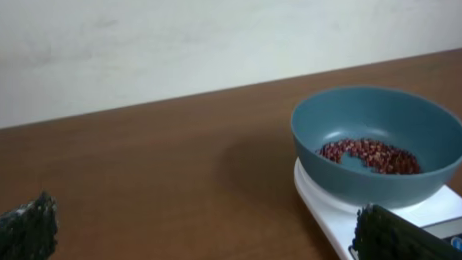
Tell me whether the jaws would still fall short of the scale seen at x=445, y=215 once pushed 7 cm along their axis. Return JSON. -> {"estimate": true}
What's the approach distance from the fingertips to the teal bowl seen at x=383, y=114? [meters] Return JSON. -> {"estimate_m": 0.286}
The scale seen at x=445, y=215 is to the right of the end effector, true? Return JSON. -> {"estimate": true}
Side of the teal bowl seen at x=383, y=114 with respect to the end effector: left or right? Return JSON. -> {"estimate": "right"}
